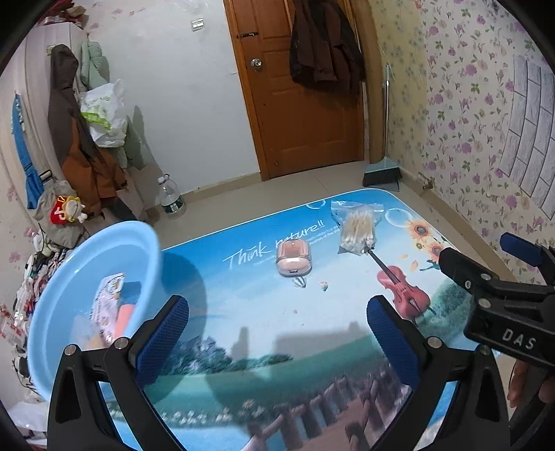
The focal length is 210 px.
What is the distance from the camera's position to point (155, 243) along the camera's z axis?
0.188 metres

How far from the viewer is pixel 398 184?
135.0cm

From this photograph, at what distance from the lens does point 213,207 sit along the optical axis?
4.930 ft

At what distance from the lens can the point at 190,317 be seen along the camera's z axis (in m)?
0.231

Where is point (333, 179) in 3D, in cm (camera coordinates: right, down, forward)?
(42.5, -42.0, 153.2)

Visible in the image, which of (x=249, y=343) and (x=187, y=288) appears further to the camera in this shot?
(x=187, y=288)

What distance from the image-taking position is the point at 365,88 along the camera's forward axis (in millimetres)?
1269

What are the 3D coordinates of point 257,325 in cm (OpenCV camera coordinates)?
(-2.1, 9.7, 21.3)

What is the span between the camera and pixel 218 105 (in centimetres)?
122.4

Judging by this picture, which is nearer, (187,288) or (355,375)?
(355,375)

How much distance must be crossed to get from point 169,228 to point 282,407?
1.501m

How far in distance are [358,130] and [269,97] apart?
78.4cm

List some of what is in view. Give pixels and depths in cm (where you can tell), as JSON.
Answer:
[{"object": "pink earbud case", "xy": [292, 258], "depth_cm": 24.3}, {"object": "printed packet", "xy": [108, 302], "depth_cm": 20.7}, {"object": "picture-printed table", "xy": [243, 330], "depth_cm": 21.0}, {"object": "pink tube", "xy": [125, 319]}, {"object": "light-blue plastic basin", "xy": [87, 278]}]

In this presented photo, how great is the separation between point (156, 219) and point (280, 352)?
1.685m

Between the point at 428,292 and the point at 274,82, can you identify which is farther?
the point at 274,82

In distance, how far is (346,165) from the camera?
5.490 ft

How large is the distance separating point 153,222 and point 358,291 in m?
1.691

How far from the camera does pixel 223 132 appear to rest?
1.354 m
